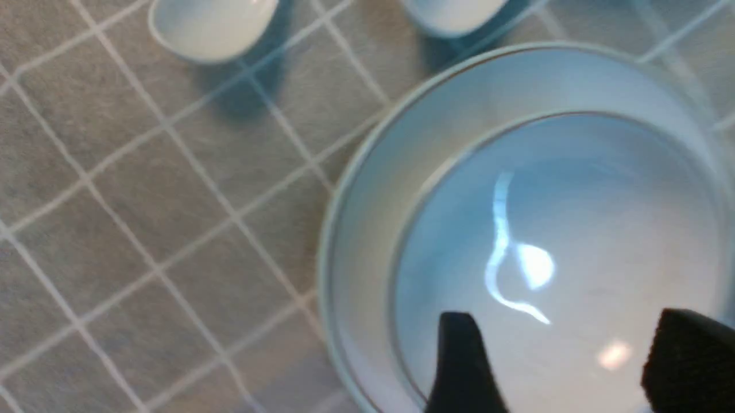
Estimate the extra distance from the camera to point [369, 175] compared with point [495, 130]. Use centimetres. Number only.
2.9
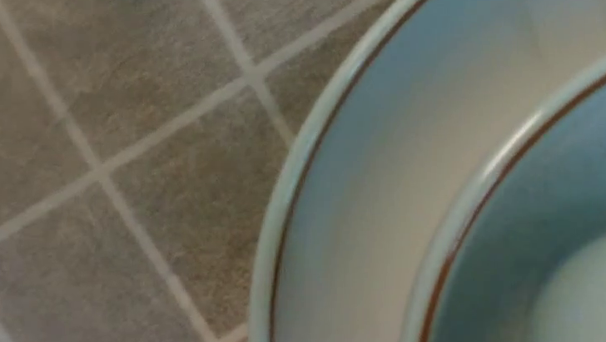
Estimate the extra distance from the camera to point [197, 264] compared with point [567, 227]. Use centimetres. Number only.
2.9
